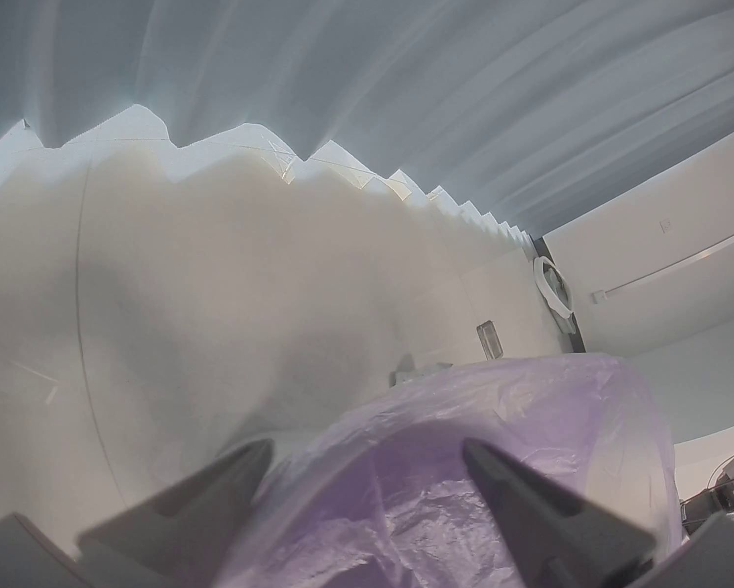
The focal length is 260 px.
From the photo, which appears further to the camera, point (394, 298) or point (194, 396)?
point (394, 298)

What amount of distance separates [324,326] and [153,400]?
24.1cm

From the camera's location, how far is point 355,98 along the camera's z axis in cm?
35.8

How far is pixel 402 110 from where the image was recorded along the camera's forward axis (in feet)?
1.49

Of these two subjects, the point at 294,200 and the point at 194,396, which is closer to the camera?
the point at 194,396

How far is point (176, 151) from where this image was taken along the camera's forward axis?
322 millimetres

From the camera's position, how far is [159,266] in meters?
0.26

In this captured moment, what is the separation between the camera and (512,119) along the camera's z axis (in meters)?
0.50

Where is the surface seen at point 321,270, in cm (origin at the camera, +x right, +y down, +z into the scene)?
(-7.4, -3.9, 41.3)

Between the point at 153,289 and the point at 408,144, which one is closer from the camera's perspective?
the point at 153,289

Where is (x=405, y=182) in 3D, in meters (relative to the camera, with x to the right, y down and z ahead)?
(0.111, -0.326, 0.715)

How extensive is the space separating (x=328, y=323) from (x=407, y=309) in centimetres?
19.1

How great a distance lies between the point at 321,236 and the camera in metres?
0.44

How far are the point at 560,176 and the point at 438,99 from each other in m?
0.75

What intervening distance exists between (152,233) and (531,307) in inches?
53.75

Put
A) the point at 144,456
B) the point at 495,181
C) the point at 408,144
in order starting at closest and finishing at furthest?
the point at 144,456 → the point at 408,144 → the point at 495,181

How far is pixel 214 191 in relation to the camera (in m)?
0.34

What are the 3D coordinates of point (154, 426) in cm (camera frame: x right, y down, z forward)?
(-21.8, 13.1, 19.2)

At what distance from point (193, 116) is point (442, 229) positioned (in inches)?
26.79

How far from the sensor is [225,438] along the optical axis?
23.3 centimetres

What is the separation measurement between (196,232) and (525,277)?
1398 millimetres

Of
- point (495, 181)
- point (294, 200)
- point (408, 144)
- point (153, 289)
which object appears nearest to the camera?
point (153, 289)

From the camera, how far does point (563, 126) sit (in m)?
0.57
